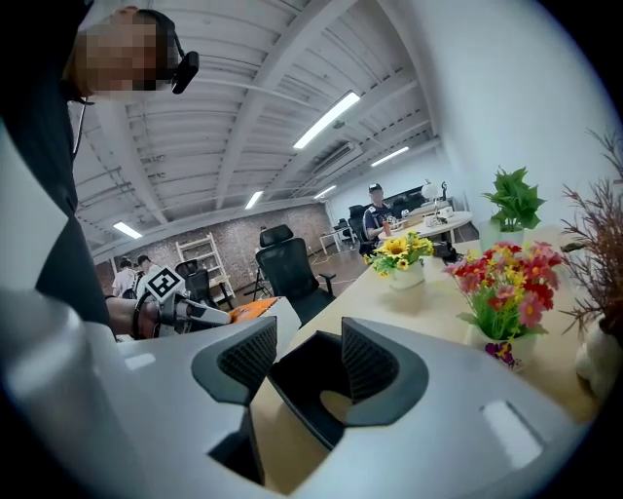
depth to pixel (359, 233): 224 cm
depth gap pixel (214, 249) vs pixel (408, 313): 351 cm
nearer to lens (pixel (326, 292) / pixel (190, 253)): Pixel (326, 292)
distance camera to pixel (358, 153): 368 cm
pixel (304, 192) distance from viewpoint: 514 cm
